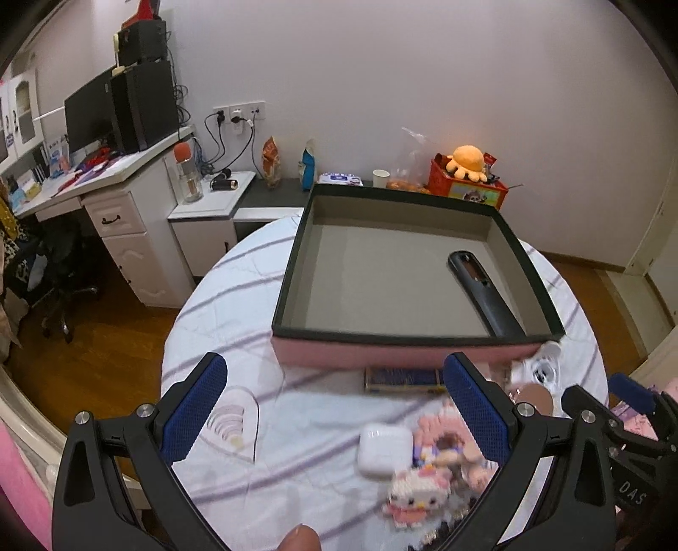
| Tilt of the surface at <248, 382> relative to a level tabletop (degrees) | 0 |
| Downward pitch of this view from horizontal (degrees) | 45 |
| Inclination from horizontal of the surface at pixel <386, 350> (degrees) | 86 |
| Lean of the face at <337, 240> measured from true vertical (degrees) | 88 |
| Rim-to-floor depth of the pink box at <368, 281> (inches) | 2.0 |
